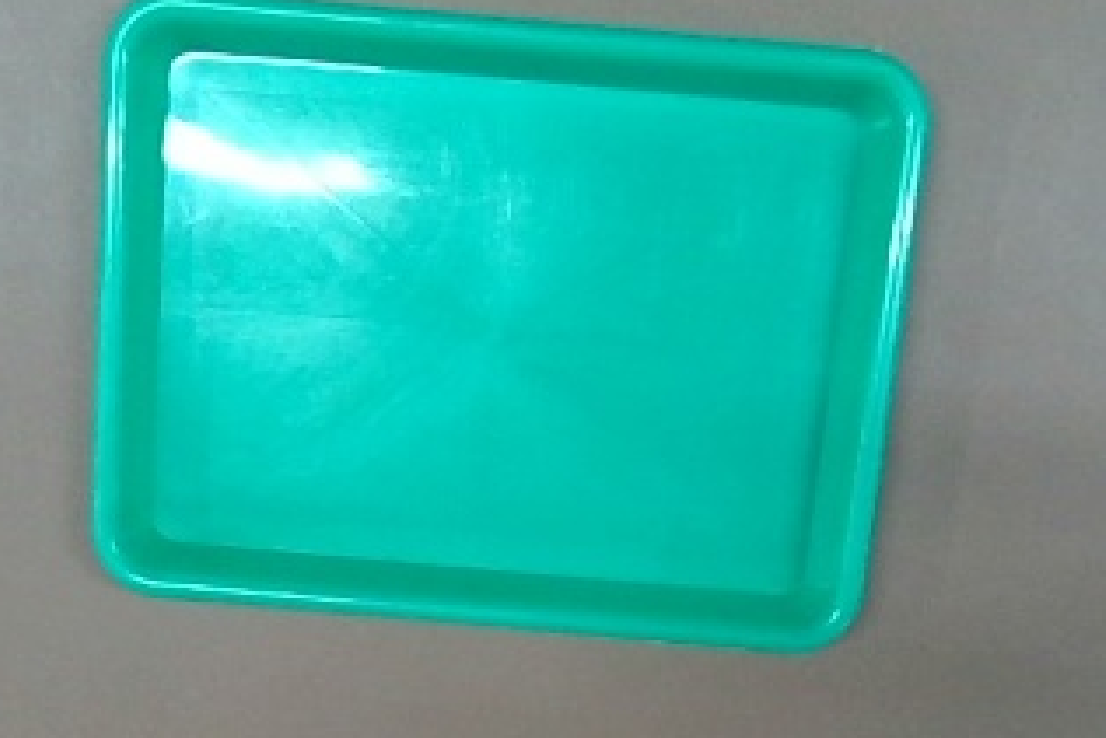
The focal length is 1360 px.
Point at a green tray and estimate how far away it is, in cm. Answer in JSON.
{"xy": [509, 29], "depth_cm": 54.7}
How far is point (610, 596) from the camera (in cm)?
61.1
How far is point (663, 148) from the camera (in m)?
0.579
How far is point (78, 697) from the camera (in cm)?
63.3
